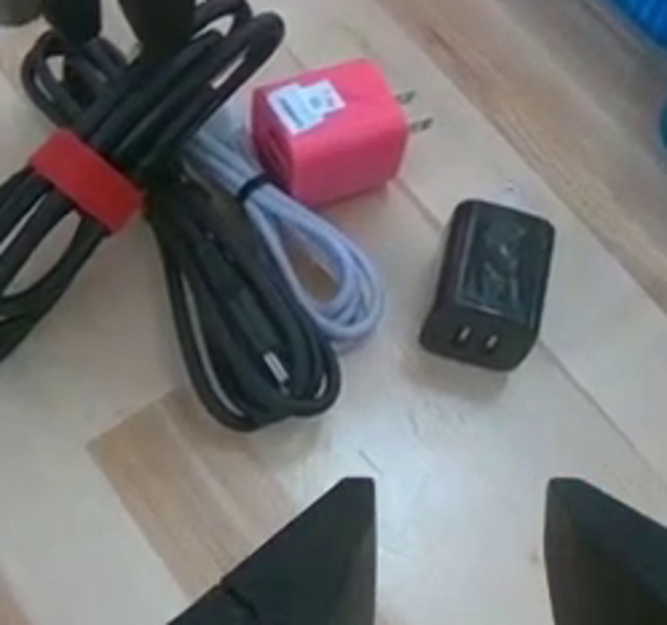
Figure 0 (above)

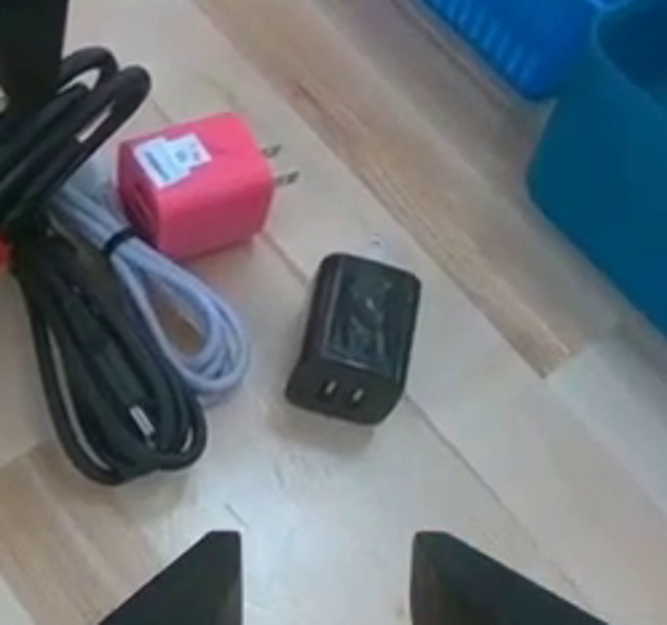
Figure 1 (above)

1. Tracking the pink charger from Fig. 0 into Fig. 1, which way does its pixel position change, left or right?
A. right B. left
B.
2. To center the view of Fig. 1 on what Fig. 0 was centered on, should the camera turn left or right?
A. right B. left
B.
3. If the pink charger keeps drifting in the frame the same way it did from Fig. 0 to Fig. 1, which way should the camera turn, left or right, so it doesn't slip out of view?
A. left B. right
A.
